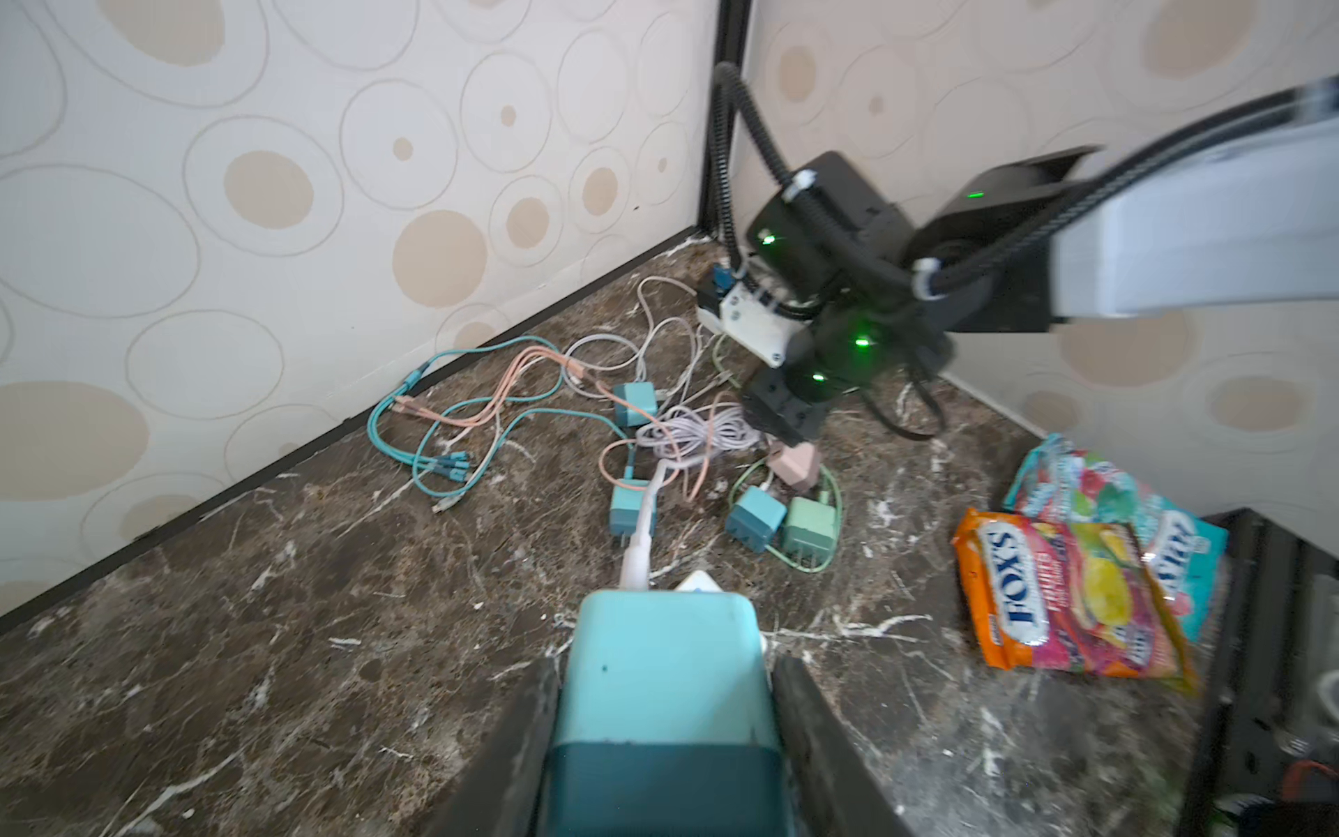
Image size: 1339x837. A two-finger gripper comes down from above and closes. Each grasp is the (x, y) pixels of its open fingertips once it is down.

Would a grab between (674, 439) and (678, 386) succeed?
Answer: No

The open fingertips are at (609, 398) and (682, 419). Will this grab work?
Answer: Yes

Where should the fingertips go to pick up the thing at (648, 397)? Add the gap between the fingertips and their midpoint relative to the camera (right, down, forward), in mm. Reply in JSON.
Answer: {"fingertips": [[615, 434], [665, 402]], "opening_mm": 67, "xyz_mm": [-25, -1, 512]}

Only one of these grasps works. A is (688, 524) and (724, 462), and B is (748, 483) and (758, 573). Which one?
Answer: B

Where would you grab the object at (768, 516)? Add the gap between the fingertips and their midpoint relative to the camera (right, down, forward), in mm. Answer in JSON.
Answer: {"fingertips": [[720, 513], [778, 550]], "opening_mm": 60, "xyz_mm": [78, 97, 431]}

